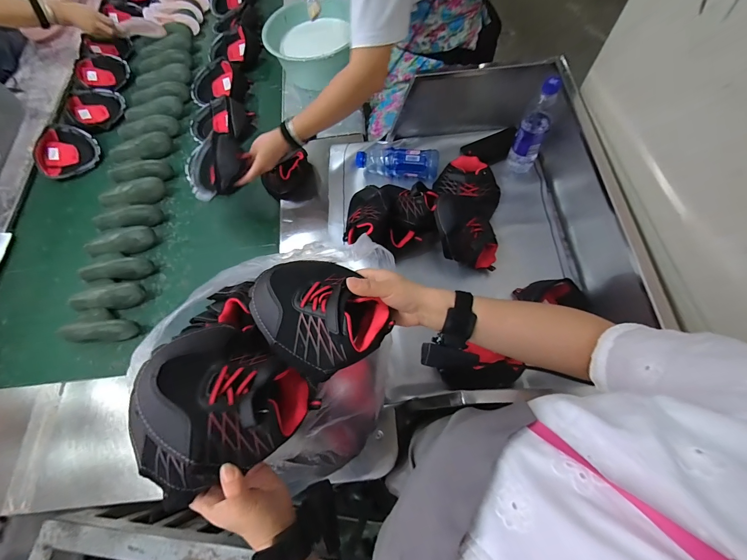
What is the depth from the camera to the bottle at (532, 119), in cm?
72.7
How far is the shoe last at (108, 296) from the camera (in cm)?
79.7
